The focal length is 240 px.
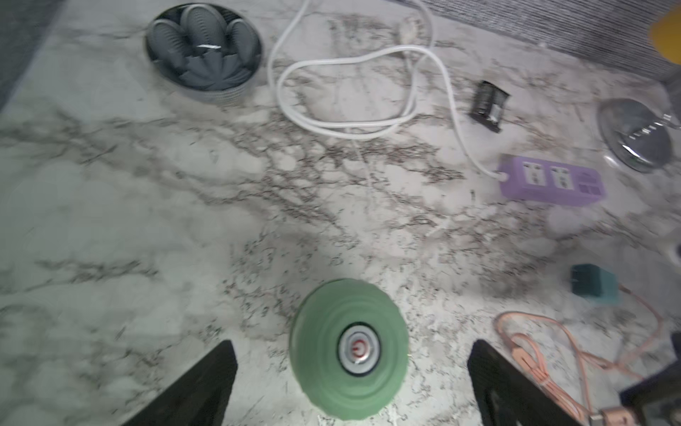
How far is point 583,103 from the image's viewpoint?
45.8 cm

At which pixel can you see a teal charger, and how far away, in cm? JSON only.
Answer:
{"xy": [593, 286], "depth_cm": 31.0}

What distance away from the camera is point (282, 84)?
326mm

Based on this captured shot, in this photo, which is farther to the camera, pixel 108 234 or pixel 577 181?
pixel 577 181

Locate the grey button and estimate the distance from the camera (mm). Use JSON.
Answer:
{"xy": [358, 350], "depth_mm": 142}

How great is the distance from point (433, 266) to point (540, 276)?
159 mm

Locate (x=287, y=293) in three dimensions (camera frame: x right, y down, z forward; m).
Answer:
(-0.064, 0.075, 0.251)

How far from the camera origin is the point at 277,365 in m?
0.23

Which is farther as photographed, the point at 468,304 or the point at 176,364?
the point at 468,304

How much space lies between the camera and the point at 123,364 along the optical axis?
20.7 centimetres

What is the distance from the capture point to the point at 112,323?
0.701ft

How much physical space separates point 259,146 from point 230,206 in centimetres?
7.9

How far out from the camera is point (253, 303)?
0.24 meters

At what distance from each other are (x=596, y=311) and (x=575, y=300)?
3.4 centimetres

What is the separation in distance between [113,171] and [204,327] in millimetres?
181

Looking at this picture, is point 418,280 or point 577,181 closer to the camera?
point 418,280

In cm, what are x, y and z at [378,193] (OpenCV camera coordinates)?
(3.9, -2.8, 30.8)

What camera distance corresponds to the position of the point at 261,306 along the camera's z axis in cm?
24.2

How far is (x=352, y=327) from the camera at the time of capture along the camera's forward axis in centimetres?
14.4
